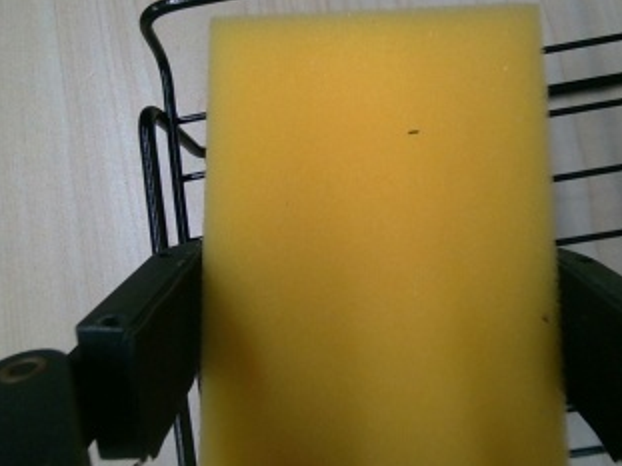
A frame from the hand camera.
How far is the point at 141,433 from me, looking through this camera? Tell me briefly.

Approximately 2.5 in.

Estimate the real-world distance between the sponge at pixel 381,243 and the point at 159,97. Tell me briefly.

roughly 5.1 in

Depth to the sponge at pixel 381,243, please. Answer in a sentence.

The depth is 2.9 in.

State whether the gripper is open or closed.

partly open, around an object

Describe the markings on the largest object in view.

It has a couple of tiny dark specks on an otherwise plain yellow surface.

What's the depth of the point at 159,97 in this frame? Tell me briefly.

Maybe 6.6 in.

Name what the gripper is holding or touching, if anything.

a yellow sponge

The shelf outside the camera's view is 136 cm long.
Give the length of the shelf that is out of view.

136 cm

